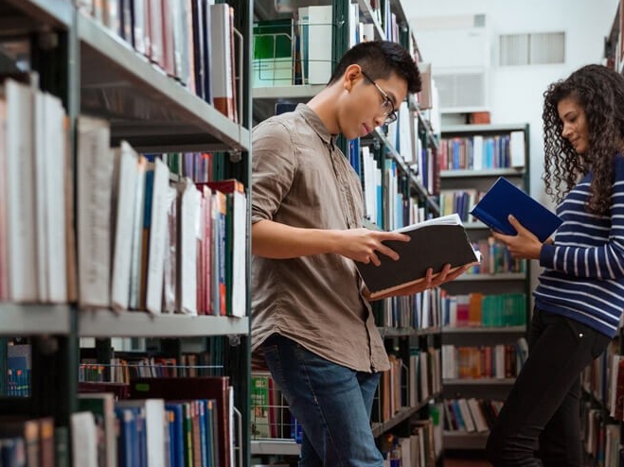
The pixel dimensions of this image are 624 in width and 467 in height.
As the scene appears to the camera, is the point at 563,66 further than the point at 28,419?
Yes

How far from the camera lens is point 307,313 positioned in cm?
233

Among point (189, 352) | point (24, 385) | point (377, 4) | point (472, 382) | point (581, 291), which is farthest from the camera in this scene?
point (472, 382)

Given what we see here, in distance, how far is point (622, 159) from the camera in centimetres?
289

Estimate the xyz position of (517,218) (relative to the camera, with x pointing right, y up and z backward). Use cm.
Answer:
(59, 4, -313)

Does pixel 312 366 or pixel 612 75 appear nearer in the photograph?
pixel 312 366

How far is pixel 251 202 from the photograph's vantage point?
2.19 meters

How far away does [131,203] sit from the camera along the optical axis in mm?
1419

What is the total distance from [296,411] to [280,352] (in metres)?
0.14

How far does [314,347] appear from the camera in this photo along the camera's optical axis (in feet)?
7.54

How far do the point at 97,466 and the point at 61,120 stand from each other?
44cm

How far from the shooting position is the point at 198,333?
1771 mm

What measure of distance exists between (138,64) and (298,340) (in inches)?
37.6

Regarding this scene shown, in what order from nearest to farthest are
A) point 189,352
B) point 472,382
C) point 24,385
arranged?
point 24,385, point 189,352, point 472,382

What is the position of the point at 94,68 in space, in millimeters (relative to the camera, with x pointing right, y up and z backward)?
(-312, 237, -1516)

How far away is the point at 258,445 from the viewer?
10.8 ft

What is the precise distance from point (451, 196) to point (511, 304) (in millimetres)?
927

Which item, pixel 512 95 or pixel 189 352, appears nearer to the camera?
pixel 189 352

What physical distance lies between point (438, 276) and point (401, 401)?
2.26 meters

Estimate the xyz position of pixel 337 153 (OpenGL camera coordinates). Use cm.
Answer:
(6, 19, -260)

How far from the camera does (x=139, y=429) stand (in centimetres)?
149

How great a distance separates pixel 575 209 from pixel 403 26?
8.68ft

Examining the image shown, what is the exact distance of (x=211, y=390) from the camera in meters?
1.88
